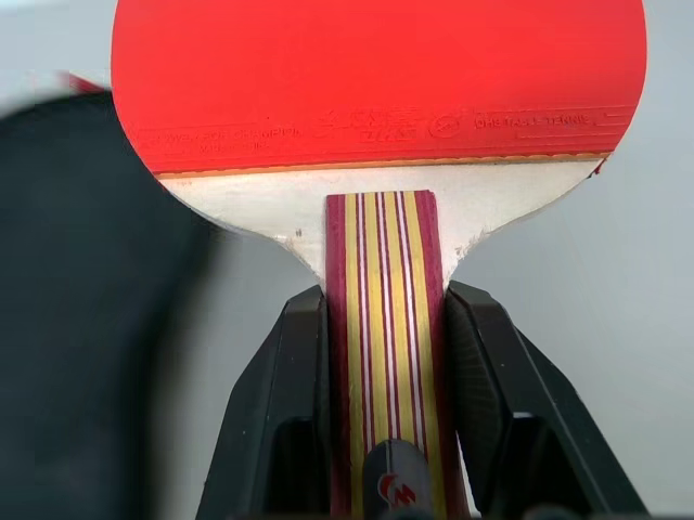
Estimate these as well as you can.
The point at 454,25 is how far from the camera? ~11.2 cm
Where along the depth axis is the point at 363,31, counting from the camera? ~11.3 cm
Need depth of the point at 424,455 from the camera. ~7.5 cm
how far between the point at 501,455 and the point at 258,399 ~3.6 cm
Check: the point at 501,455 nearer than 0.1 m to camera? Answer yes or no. Yes
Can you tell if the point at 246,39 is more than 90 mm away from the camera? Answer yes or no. Yes
